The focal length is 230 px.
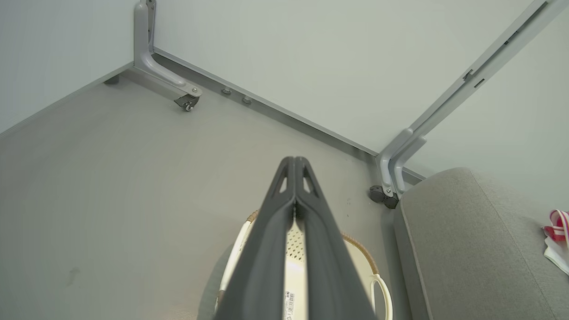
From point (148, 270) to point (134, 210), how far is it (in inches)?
5.42

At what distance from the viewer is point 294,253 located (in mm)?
548

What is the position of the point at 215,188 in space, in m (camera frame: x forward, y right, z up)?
(0.620, -0.186, -0.076)

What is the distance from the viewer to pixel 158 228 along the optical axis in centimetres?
50.0

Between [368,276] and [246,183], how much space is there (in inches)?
15.40

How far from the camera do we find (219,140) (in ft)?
2.404

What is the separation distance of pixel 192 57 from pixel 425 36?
2.458 feet

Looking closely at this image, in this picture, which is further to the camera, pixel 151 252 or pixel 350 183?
pixel 350 183

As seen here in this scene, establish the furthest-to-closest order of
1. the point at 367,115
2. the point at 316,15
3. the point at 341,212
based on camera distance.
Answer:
the point at 367,115
the point at 341,212
the point at 316,15

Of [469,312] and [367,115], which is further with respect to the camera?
[367,115]

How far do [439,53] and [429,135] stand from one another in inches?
12.47

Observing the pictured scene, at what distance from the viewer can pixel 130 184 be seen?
53.4 cm

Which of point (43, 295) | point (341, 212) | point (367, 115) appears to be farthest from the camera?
point (367, 115)

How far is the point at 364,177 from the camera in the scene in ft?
3.044

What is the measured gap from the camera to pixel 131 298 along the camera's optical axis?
16.02 inches

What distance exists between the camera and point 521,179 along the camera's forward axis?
928mm

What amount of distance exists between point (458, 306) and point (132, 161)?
0.813 meters

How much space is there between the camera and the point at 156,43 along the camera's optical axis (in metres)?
0.753

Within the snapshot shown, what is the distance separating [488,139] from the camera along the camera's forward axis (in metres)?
0.824

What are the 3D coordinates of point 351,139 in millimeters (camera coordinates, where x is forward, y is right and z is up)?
(918, 275, 85)

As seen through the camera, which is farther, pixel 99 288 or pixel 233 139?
pixel 233 139

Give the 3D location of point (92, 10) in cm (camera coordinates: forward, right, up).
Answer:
(45.1, -41.1, 31.9)

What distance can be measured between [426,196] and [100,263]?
0.796m
